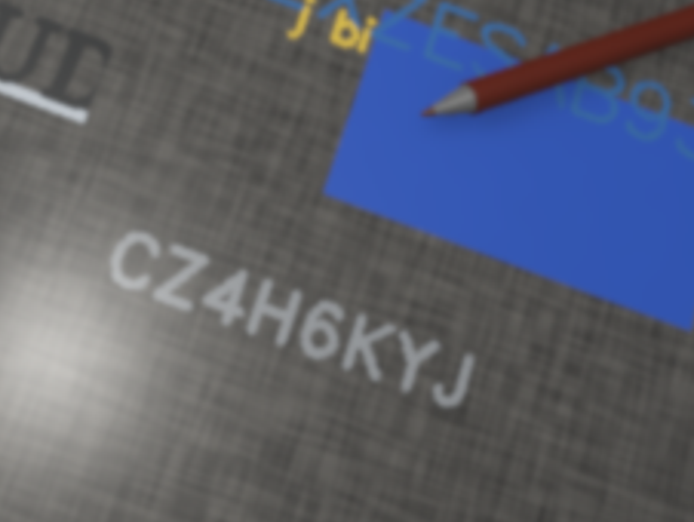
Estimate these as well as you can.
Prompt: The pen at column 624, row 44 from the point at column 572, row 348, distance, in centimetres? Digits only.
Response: 8.8

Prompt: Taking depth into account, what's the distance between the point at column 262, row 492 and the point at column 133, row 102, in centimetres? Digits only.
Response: 10.8

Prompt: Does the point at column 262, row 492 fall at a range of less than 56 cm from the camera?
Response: Yes

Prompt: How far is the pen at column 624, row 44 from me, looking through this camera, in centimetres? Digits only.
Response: 27.1

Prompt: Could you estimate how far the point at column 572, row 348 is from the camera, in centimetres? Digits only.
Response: 26.4

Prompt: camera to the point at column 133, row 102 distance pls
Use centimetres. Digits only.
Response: 24.4

